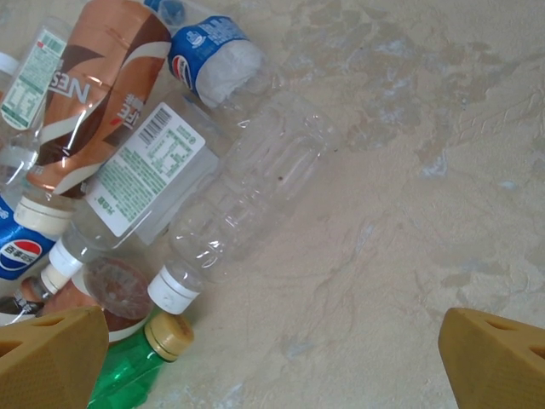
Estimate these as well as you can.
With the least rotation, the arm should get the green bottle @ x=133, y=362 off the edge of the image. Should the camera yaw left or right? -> Right.
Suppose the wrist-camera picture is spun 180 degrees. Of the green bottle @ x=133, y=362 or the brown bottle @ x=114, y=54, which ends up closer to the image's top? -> The green bottle.
